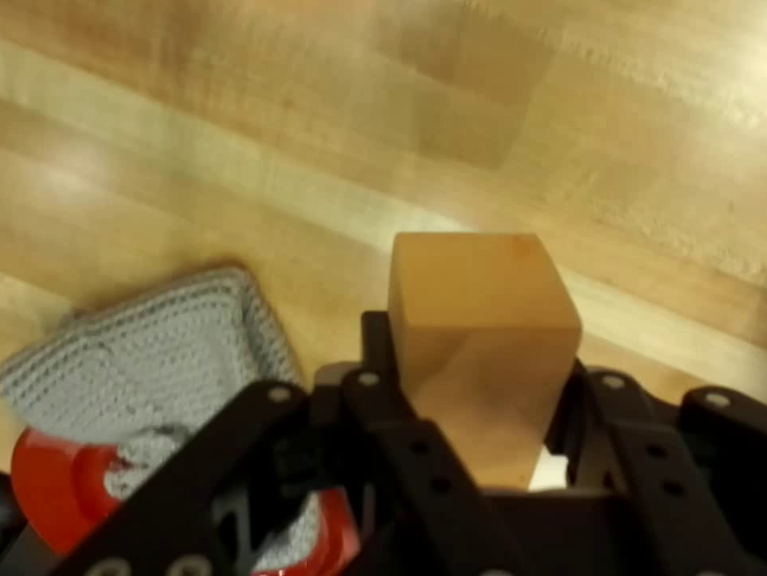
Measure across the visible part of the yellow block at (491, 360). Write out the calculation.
Real span ~ 3.7 cm
Opposite edges: (396, 358), (574, 363)
Span in the image = sqrt((574 - 396)**2 + (363 - 358)**2) = 178 px
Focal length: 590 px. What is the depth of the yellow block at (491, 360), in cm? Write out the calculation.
Distance = focal length * real span / span in the image = 590 * 3.7 / 178 = 12.3 cm
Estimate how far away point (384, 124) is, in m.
0.231
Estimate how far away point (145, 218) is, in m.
0.275
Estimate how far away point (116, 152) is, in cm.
25.8
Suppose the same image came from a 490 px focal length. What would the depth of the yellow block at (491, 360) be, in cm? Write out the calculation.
Distance = focal length * real span / span in the image = 490 * 3.7 / 178 = 10.2 cm
